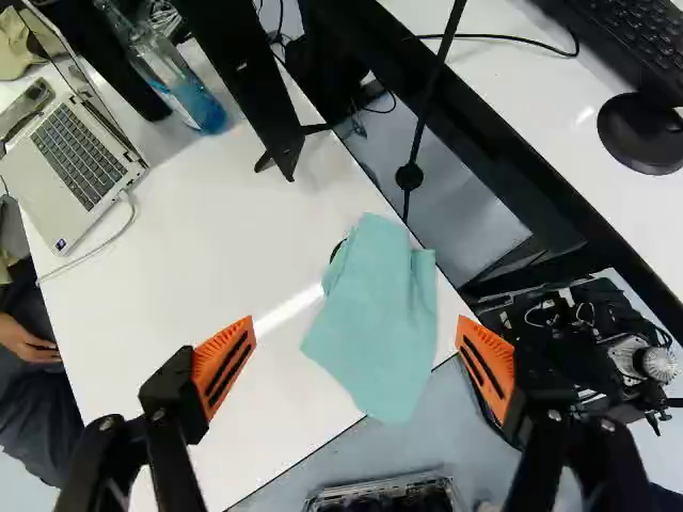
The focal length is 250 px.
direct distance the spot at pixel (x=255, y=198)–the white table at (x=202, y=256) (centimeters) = 13.1
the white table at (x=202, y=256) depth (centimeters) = 42.4
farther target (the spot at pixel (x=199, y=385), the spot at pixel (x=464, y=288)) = spot at pixel (x=464, y=288)
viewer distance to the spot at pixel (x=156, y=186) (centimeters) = 46.1
